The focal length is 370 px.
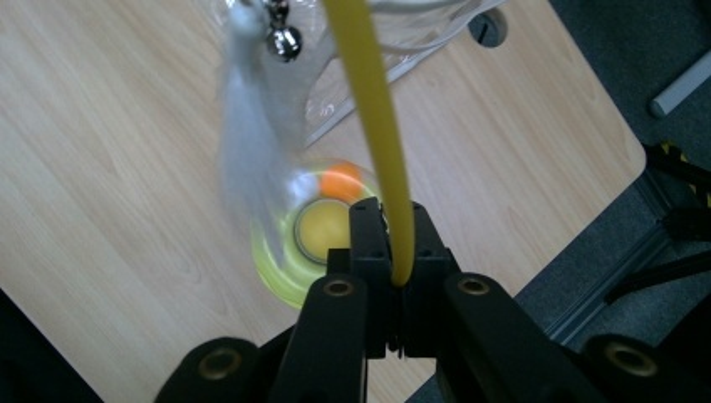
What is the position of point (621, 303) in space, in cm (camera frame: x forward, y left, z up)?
(123.8, -91.2, -34.9)

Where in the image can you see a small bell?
(285,41)

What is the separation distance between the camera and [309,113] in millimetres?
353

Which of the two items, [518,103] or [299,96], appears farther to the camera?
[518,103]

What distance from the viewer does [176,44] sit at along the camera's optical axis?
329 millimetres

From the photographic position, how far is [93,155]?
1.020ft

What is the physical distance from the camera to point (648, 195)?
50.06 inches

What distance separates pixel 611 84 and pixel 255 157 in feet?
4.600

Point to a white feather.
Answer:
(245, 133)

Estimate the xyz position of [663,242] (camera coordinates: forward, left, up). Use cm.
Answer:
(127.5, -108.7, -14.6)

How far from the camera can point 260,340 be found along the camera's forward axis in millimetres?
334

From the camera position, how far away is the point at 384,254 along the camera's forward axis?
0.272 ft

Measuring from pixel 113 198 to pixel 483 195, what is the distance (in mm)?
355

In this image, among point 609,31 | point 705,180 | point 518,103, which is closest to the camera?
point 518,103

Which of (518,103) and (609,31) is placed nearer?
(518,103)

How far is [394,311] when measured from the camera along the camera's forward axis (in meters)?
0.084

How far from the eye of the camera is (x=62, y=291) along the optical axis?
0.301m

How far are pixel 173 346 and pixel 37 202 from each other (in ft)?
0.542

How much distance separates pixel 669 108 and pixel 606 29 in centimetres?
35.2
